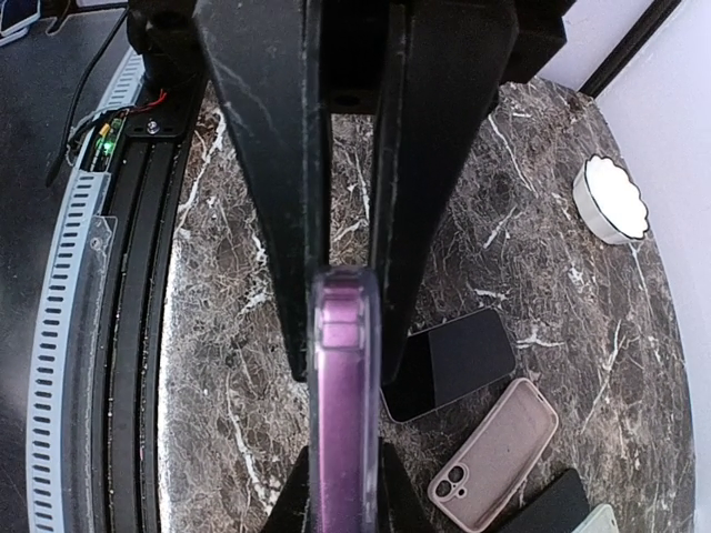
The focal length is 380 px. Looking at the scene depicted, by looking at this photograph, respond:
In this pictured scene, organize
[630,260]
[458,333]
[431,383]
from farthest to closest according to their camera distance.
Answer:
[630,260], [458,333], [431,383]

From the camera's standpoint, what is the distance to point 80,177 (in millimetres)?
325

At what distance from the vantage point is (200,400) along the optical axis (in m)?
0.281

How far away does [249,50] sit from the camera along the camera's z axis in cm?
5.4

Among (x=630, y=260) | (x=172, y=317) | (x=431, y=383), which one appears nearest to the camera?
(x=172, y=317)

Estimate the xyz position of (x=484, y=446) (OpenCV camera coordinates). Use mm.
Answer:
(130, 167, 312)

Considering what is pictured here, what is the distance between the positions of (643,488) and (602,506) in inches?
3.86

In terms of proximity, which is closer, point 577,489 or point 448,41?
point 448,41

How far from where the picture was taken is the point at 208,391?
0.285 meters

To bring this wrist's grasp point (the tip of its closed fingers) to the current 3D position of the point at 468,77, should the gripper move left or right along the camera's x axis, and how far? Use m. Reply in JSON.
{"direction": "right", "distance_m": 0.021}

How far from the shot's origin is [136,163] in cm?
34.5

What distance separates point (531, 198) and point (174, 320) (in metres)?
0.434

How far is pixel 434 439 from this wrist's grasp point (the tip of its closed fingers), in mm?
252

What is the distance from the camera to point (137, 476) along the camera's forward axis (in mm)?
244

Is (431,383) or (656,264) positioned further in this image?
(656,264)

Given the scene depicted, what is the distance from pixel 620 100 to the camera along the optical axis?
580mm

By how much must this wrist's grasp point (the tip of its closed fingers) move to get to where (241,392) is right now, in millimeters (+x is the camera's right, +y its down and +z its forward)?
(-85, 50, 198)

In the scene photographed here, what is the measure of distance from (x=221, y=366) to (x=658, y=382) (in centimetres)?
55.2

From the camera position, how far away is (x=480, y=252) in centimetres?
39.5

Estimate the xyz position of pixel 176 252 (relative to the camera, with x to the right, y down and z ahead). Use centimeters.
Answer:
(-15.3, -1.4, 32.2)

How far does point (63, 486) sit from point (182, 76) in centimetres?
43.4

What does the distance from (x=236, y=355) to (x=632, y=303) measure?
509 millimetres

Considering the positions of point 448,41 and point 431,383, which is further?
point 431,383

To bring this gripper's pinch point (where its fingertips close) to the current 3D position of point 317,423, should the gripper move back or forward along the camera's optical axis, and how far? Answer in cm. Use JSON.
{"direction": "back", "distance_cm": 3.9}

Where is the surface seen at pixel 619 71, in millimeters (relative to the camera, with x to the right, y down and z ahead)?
(560, -400, 565)

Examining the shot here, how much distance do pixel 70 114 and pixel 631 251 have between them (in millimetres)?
784

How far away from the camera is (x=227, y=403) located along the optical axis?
285mm
